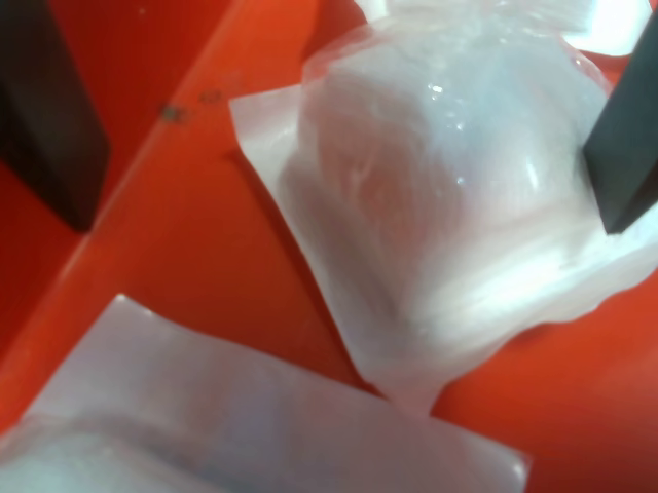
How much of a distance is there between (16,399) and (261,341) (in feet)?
0.128

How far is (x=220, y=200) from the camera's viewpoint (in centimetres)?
12.7

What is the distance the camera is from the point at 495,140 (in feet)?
0.303

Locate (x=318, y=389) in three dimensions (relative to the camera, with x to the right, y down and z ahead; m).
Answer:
(-0.002, 0.023, 0.095)

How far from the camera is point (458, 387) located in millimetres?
100

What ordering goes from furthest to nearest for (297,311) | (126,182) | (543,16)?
(543,16)
(126,182)
(297,311)

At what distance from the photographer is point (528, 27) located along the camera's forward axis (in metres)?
0.110

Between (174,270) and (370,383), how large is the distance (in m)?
0.043

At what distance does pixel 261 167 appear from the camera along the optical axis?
13.1cm

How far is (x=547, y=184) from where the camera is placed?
95 mm

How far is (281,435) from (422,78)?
0.190ft

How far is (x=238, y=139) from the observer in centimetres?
13.6

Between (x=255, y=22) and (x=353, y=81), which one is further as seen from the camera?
(x=255, y=22)

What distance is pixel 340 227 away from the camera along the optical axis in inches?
4.37

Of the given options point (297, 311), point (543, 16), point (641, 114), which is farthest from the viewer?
point (543, 16)

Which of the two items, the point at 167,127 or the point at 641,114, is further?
the point at 167,127

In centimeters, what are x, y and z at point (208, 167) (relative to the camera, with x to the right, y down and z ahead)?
(-2.6, -1.5, 13.4)

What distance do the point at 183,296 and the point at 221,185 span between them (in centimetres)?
2.8

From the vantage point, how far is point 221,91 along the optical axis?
151 mm

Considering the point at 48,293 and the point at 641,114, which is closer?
the point at 641,114

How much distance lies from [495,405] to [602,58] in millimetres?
98

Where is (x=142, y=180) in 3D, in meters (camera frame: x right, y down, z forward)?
(-0.039, -0.012, 0.132)

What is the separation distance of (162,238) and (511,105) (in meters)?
0.068
